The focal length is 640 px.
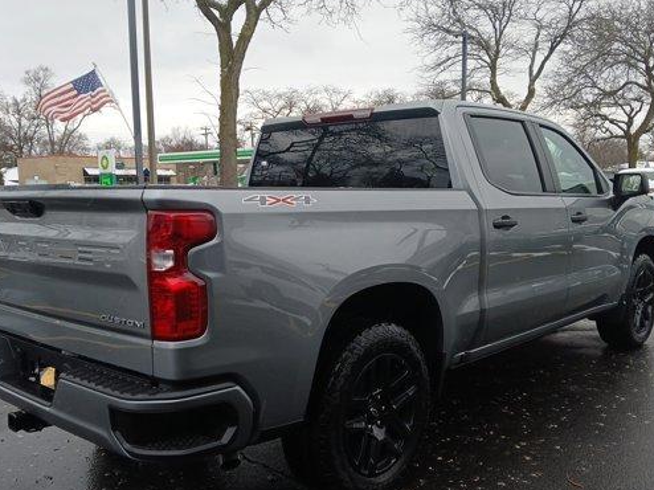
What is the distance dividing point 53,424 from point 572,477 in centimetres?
250

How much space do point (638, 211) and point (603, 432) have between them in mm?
2208

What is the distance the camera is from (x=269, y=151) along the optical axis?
4372mm

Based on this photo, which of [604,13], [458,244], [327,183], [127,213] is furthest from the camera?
[604,13]

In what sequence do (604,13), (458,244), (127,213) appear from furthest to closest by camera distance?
1. (604,13)
2. (458,244)
3. (127,213)

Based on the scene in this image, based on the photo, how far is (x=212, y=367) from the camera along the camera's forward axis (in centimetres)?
223

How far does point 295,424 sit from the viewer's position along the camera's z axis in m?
2.58

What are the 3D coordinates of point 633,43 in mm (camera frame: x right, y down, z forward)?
(13453, -8855, 28609)

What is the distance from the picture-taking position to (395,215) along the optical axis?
294 centimetres

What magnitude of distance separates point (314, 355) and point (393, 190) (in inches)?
36.2

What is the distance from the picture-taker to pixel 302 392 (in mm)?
2551

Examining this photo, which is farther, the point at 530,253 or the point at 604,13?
the point at 604,13

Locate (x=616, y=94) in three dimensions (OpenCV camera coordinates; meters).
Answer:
(13.60, -7.06, 30.54)

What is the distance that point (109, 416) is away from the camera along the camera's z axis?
220cm

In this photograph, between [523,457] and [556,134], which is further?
[556,134]

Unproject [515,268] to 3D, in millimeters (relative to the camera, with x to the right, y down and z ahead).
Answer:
(1096, 136, 3726)

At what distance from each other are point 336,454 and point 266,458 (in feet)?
3.06

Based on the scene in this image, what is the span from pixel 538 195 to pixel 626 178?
1.25 m

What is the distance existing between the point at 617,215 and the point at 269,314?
352 centimetres

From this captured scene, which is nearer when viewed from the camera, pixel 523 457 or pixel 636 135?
pixel 523 457

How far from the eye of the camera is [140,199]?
86.2 inches

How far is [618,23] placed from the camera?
28427 mm

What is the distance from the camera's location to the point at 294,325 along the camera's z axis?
2463 mm
